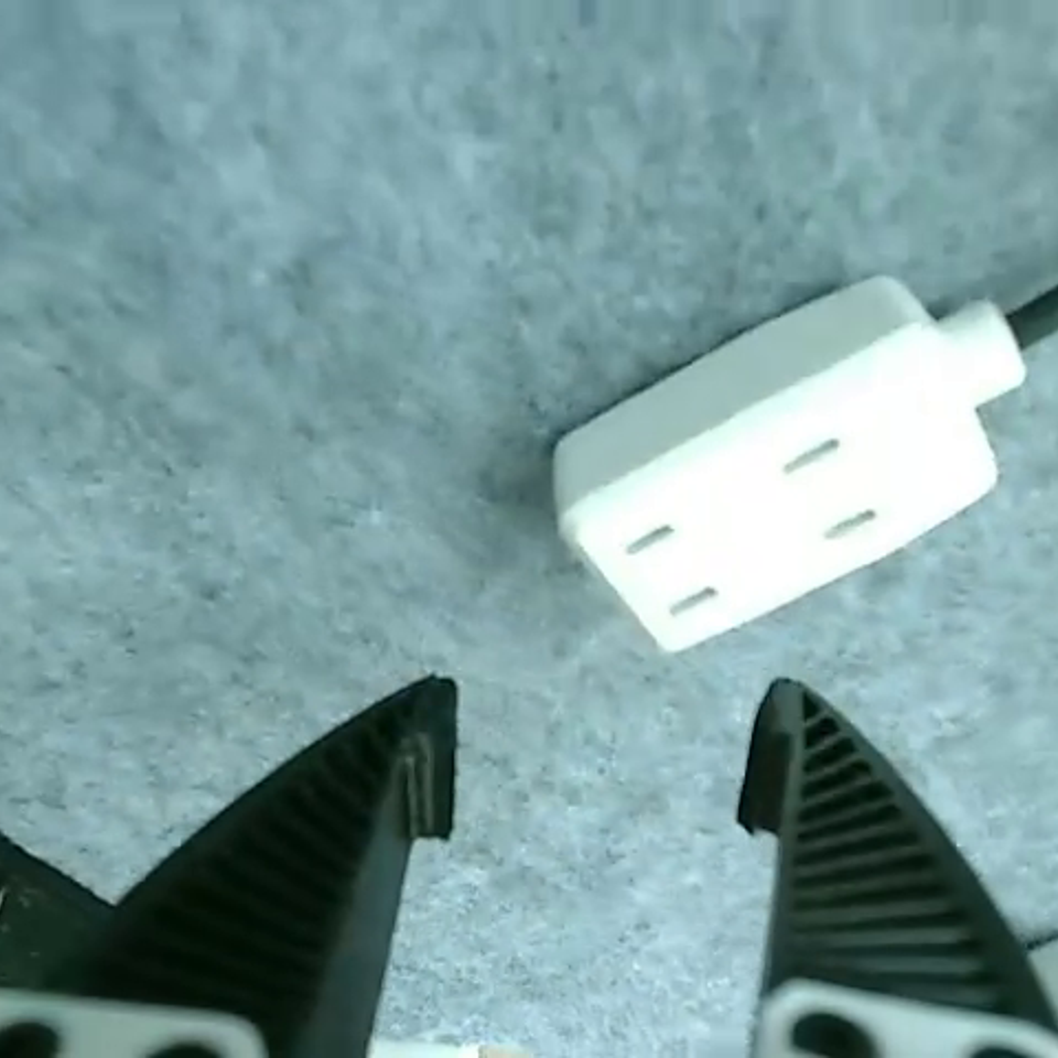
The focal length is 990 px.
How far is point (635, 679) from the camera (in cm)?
17.2
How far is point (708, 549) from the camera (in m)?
0.132
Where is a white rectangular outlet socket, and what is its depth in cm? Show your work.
Pixel: (785, 463)
Edge pixels: (585, 559), (1017, 343)
Size in the image = √((1017 − 585)² + (559 − 343)²) = 483 px
True size ≈ 5.9 cm
Depth = focal length × true size ÷ size in the image = 990 × 5.9 ÷ 483 = 12.1 cm
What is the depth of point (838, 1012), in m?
0.075
